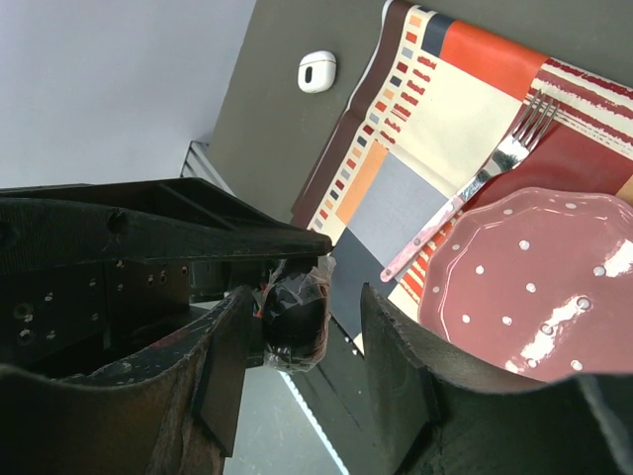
The spot at 258,91 lies at roughly 57.1 centimetres from the camera.
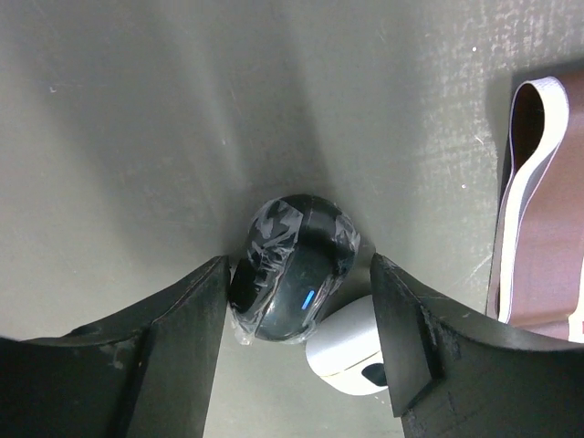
The spot at 163,224 lies at roughly 14.4 centimetres from the camera.
